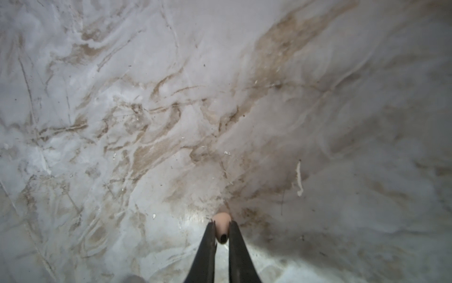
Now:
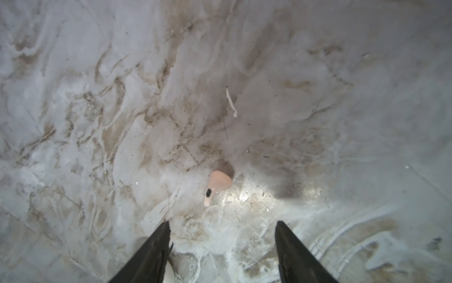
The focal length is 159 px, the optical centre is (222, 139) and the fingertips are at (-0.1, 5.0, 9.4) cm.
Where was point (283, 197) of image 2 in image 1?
out of view
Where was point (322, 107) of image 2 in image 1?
[414, 229]
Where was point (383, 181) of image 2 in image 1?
out of view
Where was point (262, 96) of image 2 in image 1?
[341, 187]
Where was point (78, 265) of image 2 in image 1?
[49, 272]
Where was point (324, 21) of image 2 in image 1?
[445, 138]
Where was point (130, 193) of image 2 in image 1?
[141, 223]
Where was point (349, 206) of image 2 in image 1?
out of view
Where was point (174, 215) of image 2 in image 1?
[184, 269]
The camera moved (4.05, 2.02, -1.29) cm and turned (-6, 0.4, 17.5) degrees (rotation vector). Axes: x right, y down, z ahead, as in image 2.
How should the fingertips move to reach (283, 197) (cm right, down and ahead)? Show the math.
Same point in image 1: out of view, so can't triangulate
Estimated depth ≈ 11.2 cm
Right of the camera ≈ 4.3 cm
Down from the camera ≈ 3.8 cm
Offset = (right, down, depth) - fingertips = (4.3, 3.8, 11.2) - (-0.1, 5.0, 9.4) = (4.4, -1.2, 1.8) cm
Between the fingers? no
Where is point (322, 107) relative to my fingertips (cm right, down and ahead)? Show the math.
Same point in image 1: (414, 229)
Lens distortion: small
Corrected for the turn = (414, 229) rotated by (6, -0.4, -17.5) degrees = (420, 150)
Disparity in x = 420 - 322 = 98 px
Pixels from centre = 420 - 222 = 198 px
Depth = (focal length · move right - pixels from centre · move ahead) / disparity = (159 · 4.05 - 198 · (-1.29)) / 98 = (643.95 - (-255.42)) / 98 = 899.37 / 98 = 9.2 cm
Right of the camera = (x - centre x) · depth / focal length = (322 - 222) · 9.2 / 159 = 5.8 cm
Down from the camera = (y - centre y) · depth / focal length = (107 - 139) · 9.2 / 159 = -1.9 cm
Offset = (right, down, depth) - fingertips = (5.8, -1.9, 9.2) - (-0.1, 5.0, 9.4) = (5.9, -6.9, -0.2) cm
Between the fingers? no
